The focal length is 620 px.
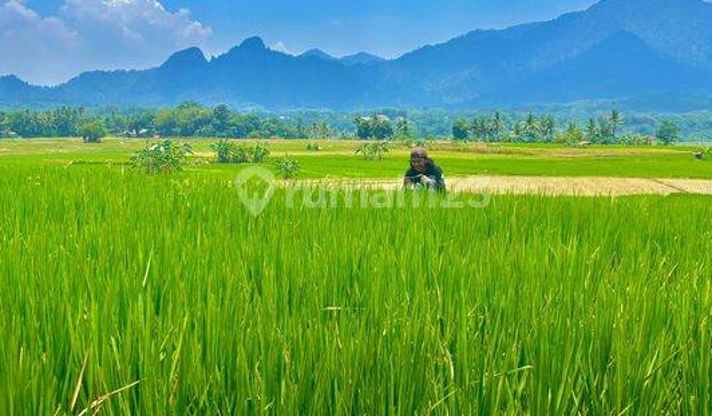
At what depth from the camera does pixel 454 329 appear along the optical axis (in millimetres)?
1885

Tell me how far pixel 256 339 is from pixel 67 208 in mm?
3761

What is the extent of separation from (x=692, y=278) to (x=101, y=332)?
221 cm

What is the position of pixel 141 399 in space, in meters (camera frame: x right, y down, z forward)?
(-0.44, 0.39, 1.29)

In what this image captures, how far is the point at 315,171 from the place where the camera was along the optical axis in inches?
1557

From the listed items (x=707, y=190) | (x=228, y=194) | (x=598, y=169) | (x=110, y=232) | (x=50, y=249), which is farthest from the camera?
(x=598, y=169)

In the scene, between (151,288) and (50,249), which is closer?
(151,288)

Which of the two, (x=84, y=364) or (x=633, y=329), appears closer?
(x=84, y=364)

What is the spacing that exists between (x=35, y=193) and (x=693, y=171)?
147 ft

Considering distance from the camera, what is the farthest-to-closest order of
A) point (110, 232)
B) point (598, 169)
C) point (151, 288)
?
point (598, 169)
point (110, 232)
point (151, 288)

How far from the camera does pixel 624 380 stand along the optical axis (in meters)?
1.53

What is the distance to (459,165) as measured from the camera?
158ft

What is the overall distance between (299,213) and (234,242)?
1.63m

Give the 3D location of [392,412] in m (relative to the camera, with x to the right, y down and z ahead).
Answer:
(0.08, 0.42, 1.28)

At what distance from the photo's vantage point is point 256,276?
8.43 ft

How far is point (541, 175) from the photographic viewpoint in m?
37.5

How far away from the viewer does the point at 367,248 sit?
284 centimetres

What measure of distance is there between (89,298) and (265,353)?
0.88m

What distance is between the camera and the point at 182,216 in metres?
4.15

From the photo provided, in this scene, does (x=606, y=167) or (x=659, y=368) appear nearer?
(x=659, y=368)

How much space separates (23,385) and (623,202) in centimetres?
601

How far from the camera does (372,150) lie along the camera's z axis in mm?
62412

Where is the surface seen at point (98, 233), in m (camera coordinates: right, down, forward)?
(-1.34, 0.13, 3.24)
